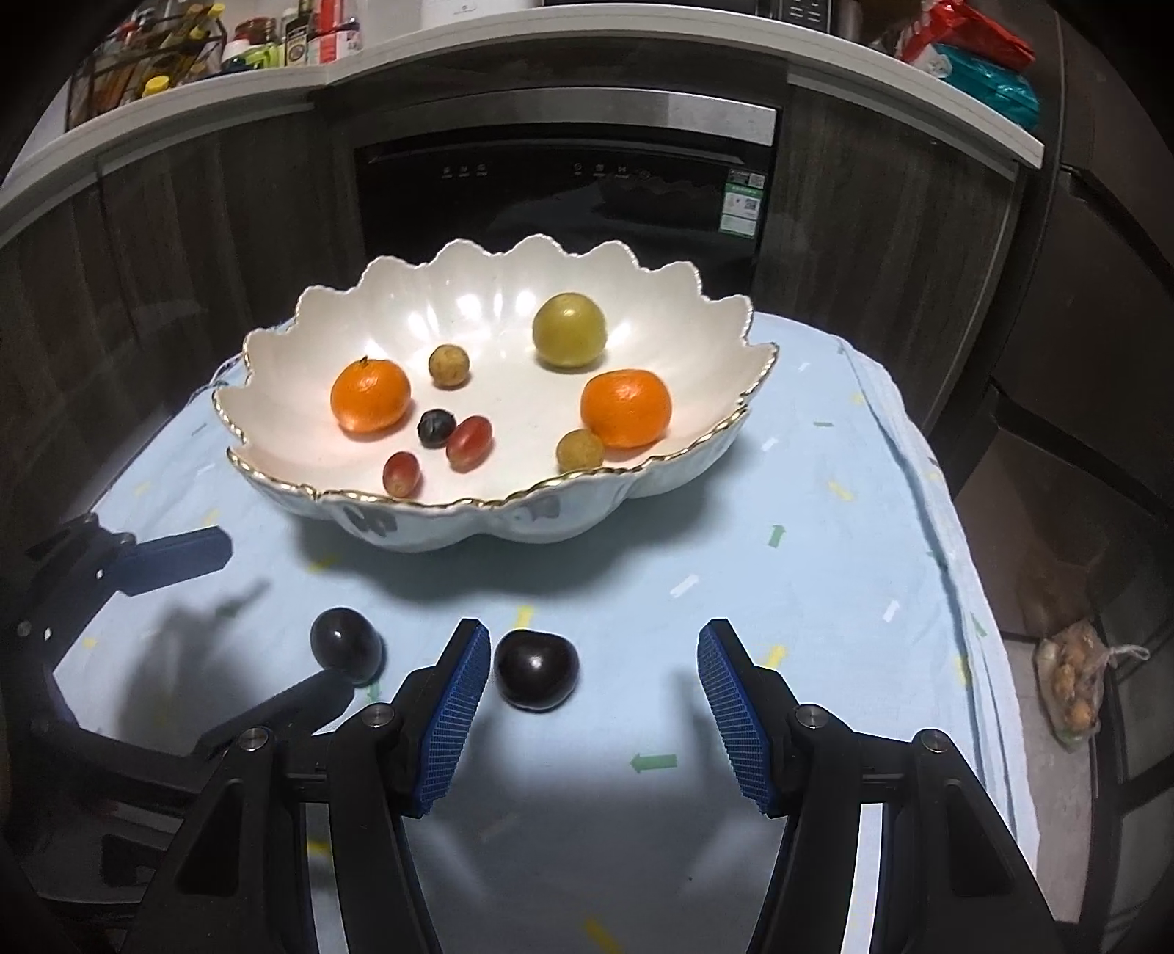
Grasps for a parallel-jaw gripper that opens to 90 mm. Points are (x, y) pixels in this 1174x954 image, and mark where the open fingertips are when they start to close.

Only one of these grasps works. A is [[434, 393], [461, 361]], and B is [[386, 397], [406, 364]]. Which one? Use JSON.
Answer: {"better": "A", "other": "misses"}

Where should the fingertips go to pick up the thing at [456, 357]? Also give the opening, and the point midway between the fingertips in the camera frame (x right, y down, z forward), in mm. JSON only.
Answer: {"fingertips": [[423, 368], [478, 387]], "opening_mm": 48, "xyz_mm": [-87, -77, 256]}

